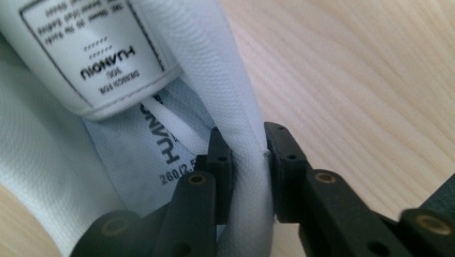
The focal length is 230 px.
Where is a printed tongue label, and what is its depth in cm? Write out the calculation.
Pixel: (92, 36)
Edge pixels: (55, 65), (136, 17)
Span in pixels = √((136 − 55)² + (65 − 17)²) = 94 px
True span ≈ 3.4 cm
Distance = focal length × true span / span in pixels = 230 × 3.4 / 94 = 8.3 cm
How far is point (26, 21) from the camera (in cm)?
7.8
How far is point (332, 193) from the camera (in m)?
0.064
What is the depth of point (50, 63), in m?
0.083
